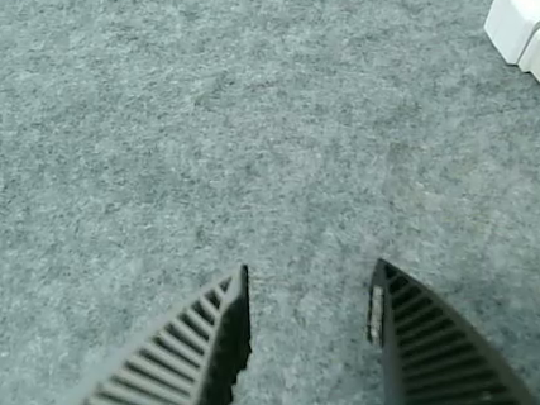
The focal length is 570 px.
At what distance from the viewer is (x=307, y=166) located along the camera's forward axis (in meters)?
0.21

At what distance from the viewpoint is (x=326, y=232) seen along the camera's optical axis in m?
0.20

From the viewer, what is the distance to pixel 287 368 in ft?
0.62

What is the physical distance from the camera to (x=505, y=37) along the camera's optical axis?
0.20 meters

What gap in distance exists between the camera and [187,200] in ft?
0.71

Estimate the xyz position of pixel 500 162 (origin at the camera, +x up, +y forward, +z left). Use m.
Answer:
(0.014, 0.196, -0.080)

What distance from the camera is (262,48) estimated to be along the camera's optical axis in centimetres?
23.4

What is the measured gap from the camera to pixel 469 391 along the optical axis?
0.09 metres

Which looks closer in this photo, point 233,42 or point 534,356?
point 534,356

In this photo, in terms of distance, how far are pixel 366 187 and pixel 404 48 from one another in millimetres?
60

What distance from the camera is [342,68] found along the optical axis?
0.22m

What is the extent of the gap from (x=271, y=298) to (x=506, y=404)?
117 mm

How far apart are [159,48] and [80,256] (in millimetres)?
92

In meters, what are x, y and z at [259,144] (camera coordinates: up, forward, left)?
(0.022, 0.219, 0.004)

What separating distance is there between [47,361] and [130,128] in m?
0.09

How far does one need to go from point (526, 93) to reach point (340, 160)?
0.07 m

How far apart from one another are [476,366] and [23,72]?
0.23 m

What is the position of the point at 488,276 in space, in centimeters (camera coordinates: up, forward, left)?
(-2.4, 18.4, -7.1)

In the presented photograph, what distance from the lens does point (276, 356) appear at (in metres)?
0.19
